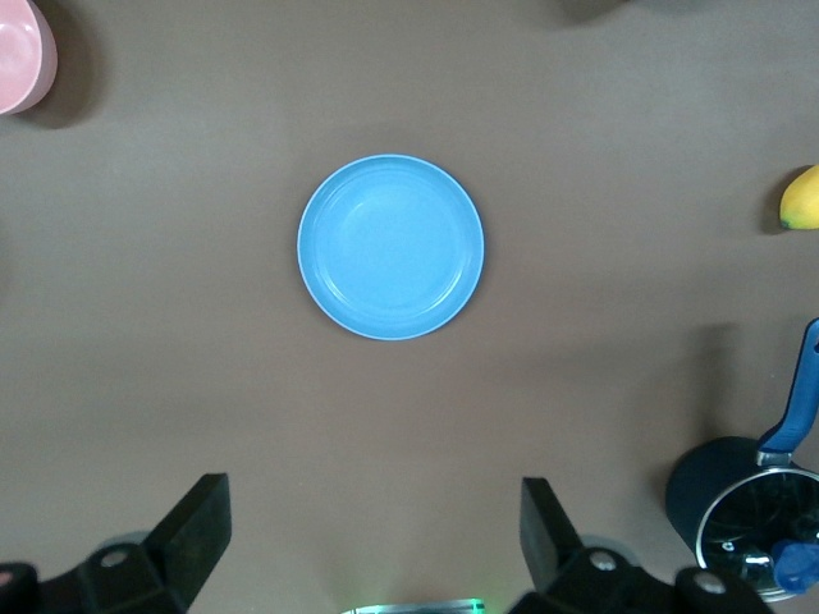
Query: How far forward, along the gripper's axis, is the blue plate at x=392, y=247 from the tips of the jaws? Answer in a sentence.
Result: The forward offset of the blue plate at x=392, y=247 from the gripper's fingertips along the gripper's pointing direction is 39.6 cm.
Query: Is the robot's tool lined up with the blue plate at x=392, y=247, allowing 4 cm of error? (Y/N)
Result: N
